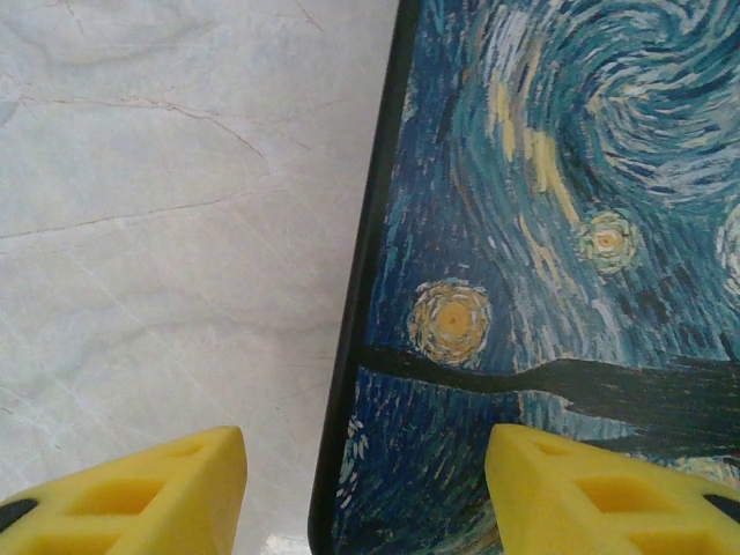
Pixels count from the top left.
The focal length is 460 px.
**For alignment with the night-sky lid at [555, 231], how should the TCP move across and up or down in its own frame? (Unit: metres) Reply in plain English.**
Aligning the claw with the night-sky lid at [555, 231] in the gripper's own frame takes 0.037 m to the right and 0.042 m up.

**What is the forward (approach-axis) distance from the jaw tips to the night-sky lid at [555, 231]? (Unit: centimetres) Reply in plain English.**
The forward offset of the night-sky lid at [555, 231] from the gripper's fingertips along the gripper's pointing direction is 1.6 cm.

